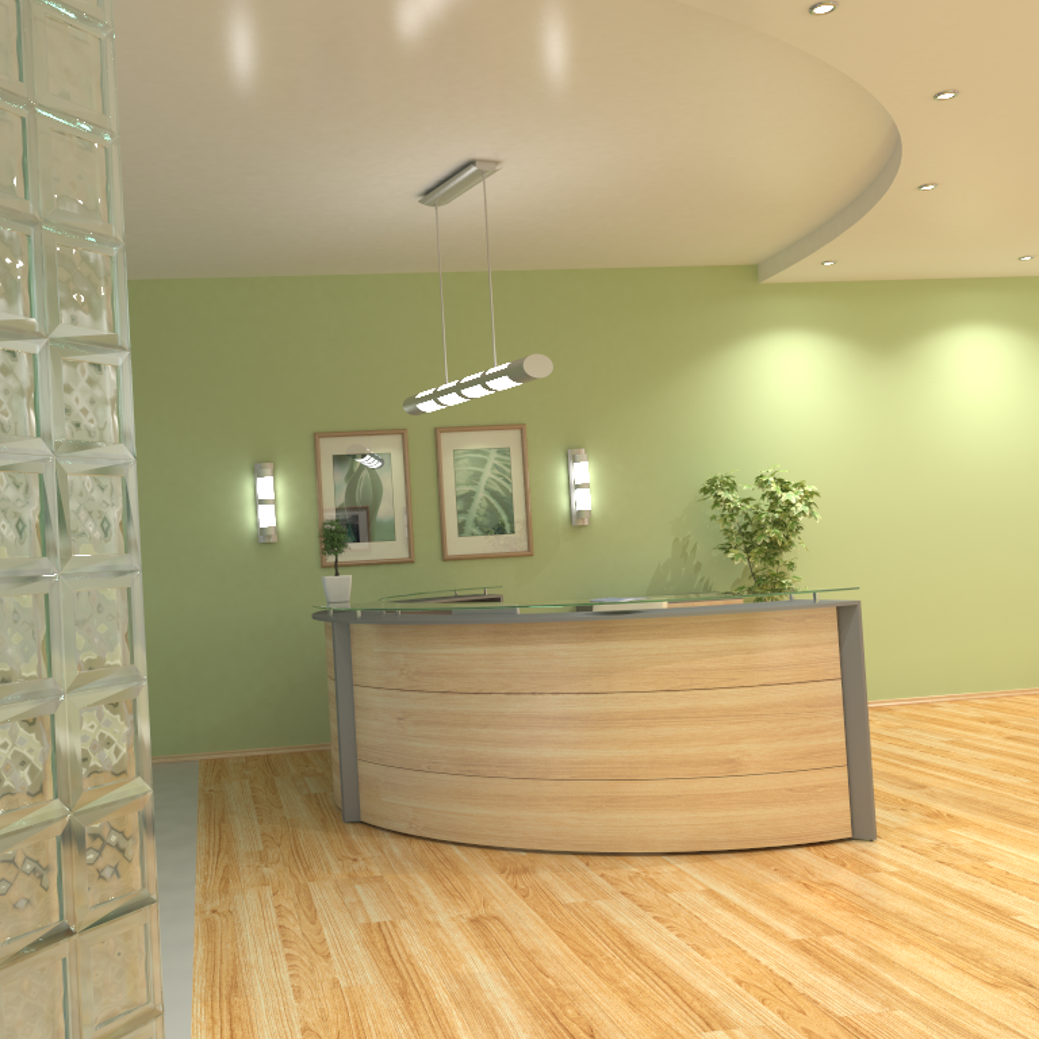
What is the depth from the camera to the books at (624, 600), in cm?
540.8
